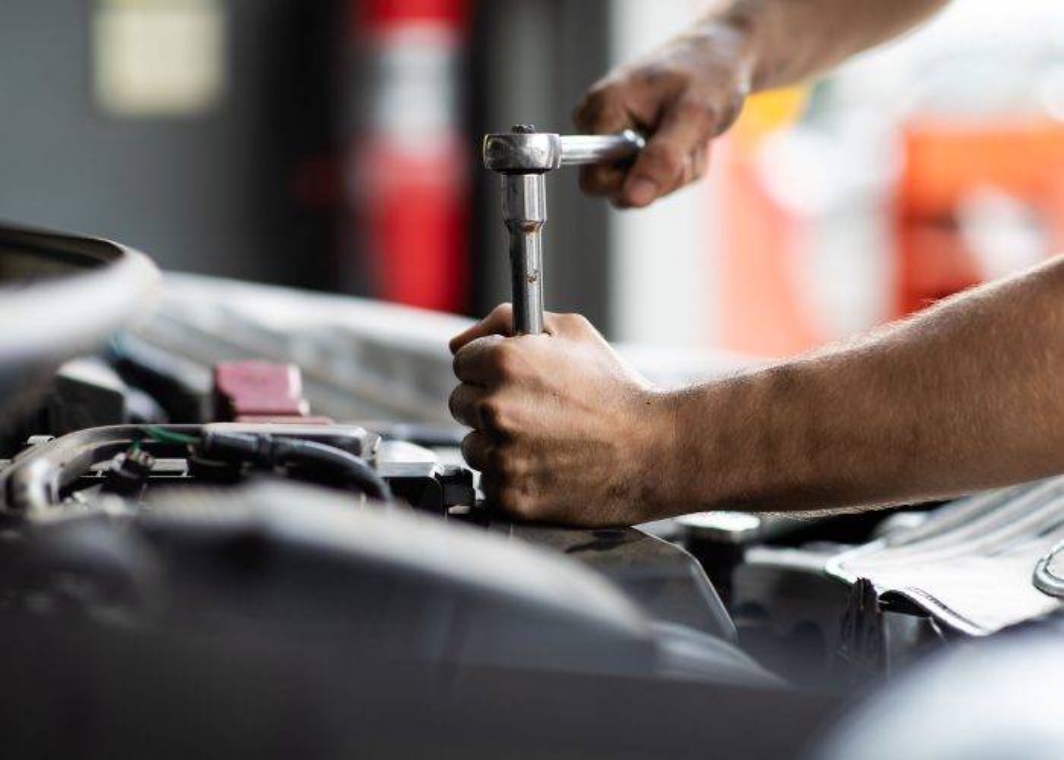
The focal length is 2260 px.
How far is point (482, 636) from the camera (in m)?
0.813
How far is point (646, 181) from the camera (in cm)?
132.6
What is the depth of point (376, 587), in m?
0.798
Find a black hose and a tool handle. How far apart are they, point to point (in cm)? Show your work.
Black hose: pixel (298, 458), depth: about 95.8 cm
Tool handle: pixel (601, 148), depth: about 121.0 cm
Difference in the image plane: about 20.8 cm
Depth difference = 121.0 - 95.8 = 25.2 cm
Straight-line distance = sqrt(difference in the image plane^2 + depth difference^2) = sqrt(20.8^2 + 25.2^2) = 32.7 cm
